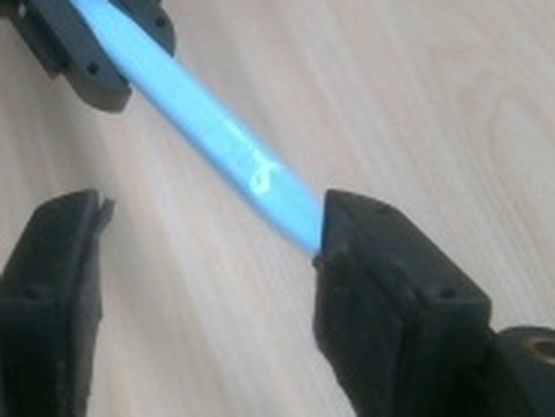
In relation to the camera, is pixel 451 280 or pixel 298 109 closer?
pixel 451 280

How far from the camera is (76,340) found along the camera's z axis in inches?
2.85

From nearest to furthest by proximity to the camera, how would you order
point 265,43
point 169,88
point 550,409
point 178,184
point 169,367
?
point 550,409, point 169,88, point 169,367, point 178,184, point 265,43

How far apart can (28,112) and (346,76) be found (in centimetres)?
13.1

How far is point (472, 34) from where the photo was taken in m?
0.295

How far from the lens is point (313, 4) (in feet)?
0.943

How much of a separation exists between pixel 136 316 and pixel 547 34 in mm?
211

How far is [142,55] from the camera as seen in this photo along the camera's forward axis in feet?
0.572

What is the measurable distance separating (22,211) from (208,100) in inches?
4.11

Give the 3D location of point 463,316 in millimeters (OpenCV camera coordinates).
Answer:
(19, 12, 75)

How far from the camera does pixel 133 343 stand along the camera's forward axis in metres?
0.225

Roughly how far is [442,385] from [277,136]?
193 mm

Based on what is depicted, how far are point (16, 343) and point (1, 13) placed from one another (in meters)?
0.139

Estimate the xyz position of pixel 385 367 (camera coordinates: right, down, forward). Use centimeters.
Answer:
(1.2, 1.9, 8.0)

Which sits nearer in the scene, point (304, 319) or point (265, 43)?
point (304, 319)

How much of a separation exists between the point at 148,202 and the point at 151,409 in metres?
0.076

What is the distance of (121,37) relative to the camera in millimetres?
175

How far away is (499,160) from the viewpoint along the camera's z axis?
0.903 ft

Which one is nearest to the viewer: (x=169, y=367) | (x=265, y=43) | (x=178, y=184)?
(x=169, y=367)

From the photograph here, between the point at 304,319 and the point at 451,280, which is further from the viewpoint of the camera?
the point at 304,319

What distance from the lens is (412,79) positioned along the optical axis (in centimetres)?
28.2

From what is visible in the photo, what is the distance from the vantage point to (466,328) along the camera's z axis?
75 mm

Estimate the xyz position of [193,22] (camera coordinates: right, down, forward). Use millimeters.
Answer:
(-36, -79, 274)
